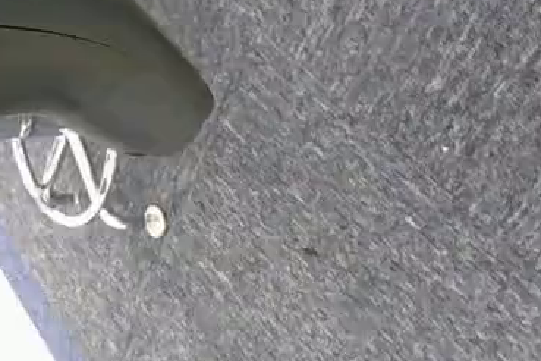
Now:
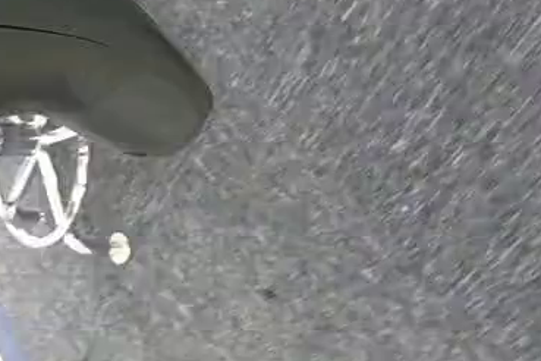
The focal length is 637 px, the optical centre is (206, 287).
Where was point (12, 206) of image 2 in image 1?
[46, 188]
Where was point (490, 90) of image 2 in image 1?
[530, 12]
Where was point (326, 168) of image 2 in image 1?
[359, 116]
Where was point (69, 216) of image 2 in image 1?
[102, 192]
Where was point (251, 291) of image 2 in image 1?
[290, 251]
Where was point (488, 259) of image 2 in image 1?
[538, 191]
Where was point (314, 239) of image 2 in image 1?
[352, 191]
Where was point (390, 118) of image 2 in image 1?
[424, 55]
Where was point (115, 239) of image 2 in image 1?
[150, 213]
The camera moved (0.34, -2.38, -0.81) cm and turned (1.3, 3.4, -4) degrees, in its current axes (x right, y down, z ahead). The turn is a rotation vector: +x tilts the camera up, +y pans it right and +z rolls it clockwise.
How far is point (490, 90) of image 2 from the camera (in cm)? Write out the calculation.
In image 1: (530, 12)
Lens distortion: small
Without the rotation = (530, 12) rotated by (-1.3, -3.4, 4) degrees = (498, 57)
Parallax in y = 57 - 90 = -33 px
Pixels from centre = 57 - 287 = -230 px
Depth = (focal length * move down - pixels from centre * move ahead) / parallax = (637 * (-2.38) - (-230) * (-0.81)) / (-33) = (-1516.06 - 186.3) / (-33) = -1702.36 / (-33) = 51.6 cm
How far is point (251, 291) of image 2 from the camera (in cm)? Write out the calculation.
In image 1: (290, 251)
Lens distortion: small
Without the rotation = (290, 251) rotated by (-1.3, -3.4, 4) degrees = (254, 270)
Parallax in y = 270 - 291 = -21 px
Pixels from centre = 270 - 287 = -17 px
Depth = (focal length * move down - pixels from centre * move ahead) / parallax = (637 * (-2.38) - (-17) * (-0.81)) / (-21) = (-1516.06 - 13.77) / (-21) = -1529.83 / (-21) = 72.8 cm
